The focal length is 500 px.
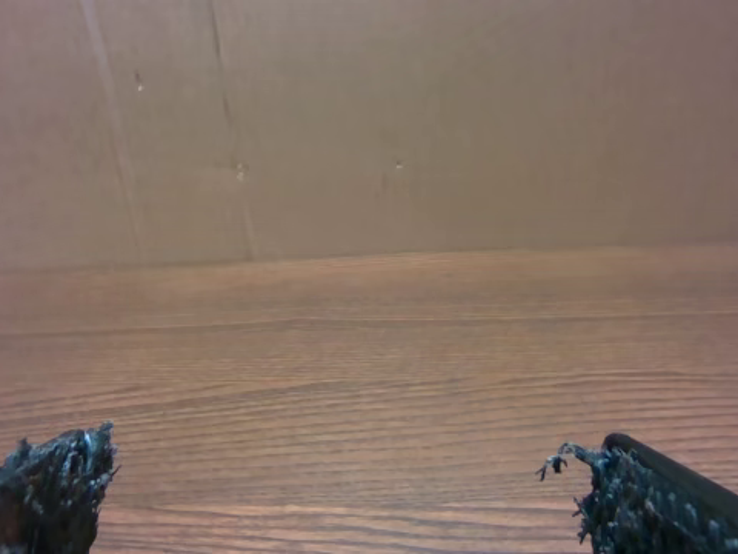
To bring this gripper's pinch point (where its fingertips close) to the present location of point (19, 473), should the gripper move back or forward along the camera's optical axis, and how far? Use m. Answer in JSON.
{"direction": "back", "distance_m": 0.025}

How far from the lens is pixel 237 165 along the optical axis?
597 millimetres

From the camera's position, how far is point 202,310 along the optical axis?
0.535 m

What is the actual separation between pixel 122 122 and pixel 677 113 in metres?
0.636

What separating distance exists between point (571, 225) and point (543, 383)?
29.3 centimetres

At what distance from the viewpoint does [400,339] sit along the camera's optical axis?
18.14 inches

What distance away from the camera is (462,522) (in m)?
0.288

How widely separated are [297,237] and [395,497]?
1.288ft

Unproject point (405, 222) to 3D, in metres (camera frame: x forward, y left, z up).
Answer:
(0.623, -0.044, 0.068)

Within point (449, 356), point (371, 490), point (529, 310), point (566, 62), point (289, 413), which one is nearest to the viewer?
point (371, 490)

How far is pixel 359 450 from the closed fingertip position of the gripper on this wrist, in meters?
0.261

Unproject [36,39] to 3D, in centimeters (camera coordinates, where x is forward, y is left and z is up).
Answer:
(54.2, 37.3, 26.6)

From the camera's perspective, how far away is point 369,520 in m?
0.292

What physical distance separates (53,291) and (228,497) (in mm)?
432

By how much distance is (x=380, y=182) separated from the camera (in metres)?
0.603

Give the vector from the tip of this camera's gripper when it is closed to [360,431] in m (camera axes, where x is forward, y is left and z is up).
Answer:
(0.264, 0.003, -0.077)

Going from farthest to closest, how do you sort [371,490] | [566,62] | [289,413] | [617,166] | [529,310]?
[617,166] → [566,62] → [529,310] → [289,413] → [371,490]

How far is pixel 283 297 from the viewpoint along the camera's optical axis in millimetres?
550

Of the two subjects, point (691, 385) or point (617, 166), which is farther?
point (617, 166)

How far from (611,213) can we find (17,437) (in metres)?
0.644

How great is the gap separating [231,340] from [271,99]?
0.279m

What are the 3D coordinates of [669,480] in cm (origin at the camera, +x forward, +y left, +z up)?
(7.5, -4.5, -3.0)

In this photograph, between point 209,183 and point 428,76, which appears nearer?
point 428,76

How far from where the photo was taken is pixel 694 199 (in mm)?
604

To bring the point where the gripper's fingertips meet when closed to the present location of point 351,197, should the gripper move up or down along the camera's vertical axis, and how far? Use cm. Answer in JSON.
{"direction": "up", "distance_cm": 13.1}

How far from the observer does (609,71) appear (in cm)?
54.3

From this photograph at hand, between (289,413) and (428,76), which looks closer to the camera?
(289,413)
